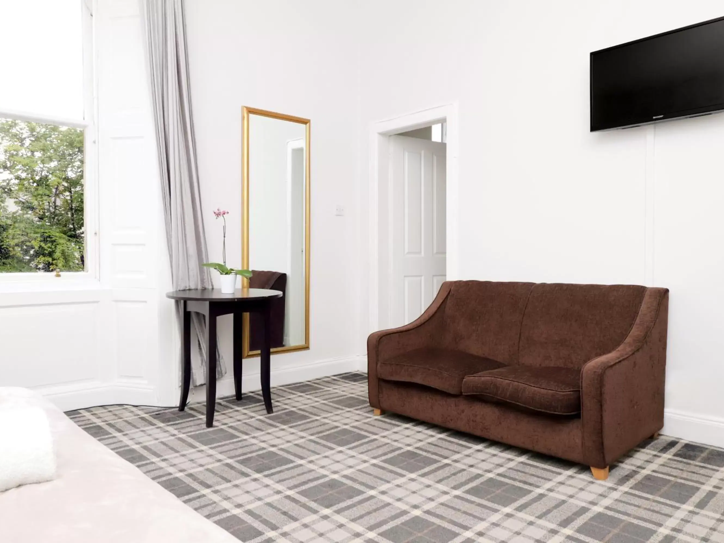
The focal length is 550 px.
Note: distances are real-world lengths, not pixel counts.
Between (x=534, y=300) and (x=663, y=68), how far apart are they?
4.72 ft

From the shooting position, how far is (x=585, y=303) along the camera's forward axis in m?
3.06

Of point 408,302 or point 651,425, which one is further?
point 408,302

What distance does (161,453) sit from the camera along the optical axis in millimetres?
2773

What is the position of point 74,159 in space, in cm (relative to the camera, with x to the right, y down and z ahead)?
(-191, -74, 365)

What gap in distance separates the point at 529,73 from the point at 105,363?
343 cm

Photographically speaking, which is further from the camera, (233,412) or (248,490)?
(233,412)

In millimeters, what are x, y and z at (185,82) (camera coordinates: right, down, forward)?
(-1194, -1278, 3712)

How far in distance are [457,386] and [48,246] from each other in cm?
274

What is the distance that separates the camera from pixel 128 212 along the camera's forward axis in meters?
3.69

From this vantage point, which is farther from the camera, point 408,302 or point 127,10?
point 408,302

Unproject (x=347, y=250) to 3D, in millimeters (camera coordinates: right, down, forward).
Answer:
(-131, -186, 4811)

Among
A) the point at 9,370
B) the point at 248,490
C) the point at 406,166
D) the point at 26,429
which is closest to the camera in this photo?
the point at 26,429

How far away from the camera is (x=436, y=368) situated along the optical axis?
3026 mm

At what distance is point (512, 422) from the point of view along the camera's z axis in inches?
107

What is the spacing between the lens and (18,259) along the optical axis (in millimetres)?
3461

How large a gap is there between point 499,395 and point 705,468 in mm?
990

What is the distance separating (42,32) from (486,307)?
3.33 meters

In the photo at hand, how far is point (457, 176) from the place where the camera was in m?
4.04

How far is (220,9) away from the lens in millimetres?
3984

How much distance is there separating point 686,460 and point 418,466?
1.31 metres

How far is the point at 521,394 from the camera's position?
8.51 ft

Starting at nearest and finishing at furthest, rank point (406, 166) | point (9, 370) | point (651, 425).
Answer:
point (651, 425)
point (9, 370)
point (406, 166)
